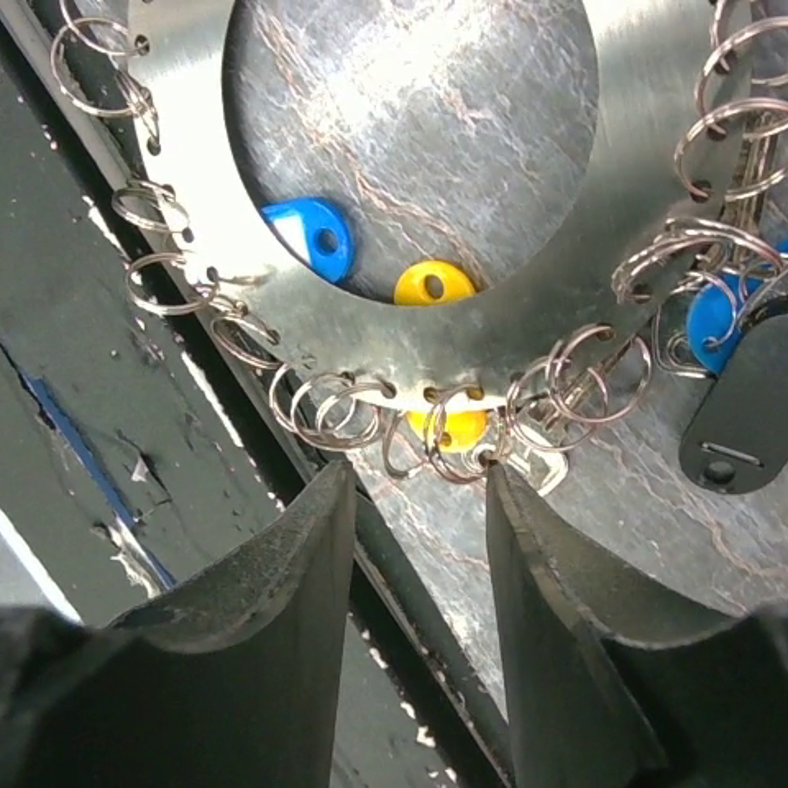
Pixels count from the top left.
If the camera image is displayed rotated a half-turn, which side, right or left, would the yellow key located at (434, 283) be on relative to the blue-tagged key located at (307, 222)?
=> Left
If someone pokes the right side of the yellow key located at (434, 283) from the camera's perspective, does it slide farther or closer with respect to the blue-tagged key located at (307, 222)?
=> Closer
